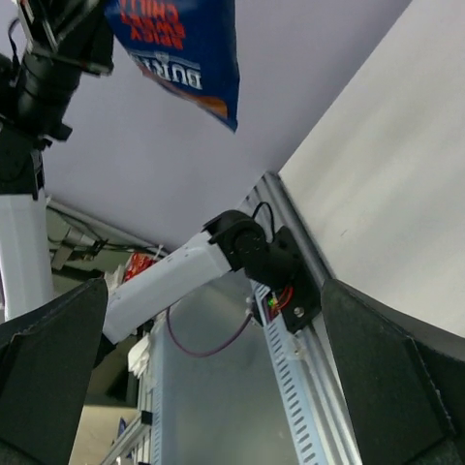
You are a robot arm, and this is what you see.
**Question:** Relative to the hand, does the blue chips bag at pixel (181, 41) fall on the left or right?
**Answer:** Left

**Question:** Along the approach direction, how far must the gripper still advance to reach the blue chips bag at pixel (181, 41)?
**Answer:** 9.9 inches

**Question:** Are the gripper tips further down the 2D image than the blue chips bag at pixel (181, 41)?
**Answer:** Yes

